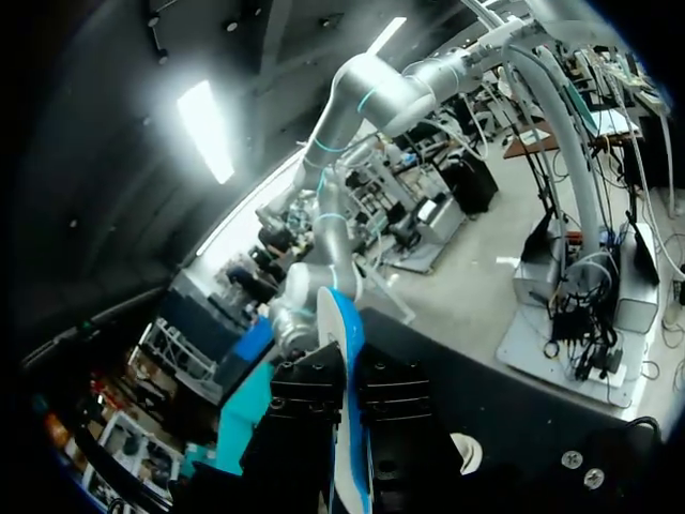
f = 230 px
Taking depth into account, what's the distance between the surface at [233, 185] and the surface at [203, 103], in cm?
About 333 centimetres
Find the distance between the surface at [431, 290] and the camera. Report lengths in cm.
About 170 centimetres
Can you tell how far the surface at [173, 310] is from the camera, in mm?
About 1391 millimetres
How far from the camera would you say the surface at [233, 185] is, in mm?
About 4178 millimetres
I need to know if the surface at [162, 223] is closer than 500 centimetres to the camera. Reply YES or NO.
YES
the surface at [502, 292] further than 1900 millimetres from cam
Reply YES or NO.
NO
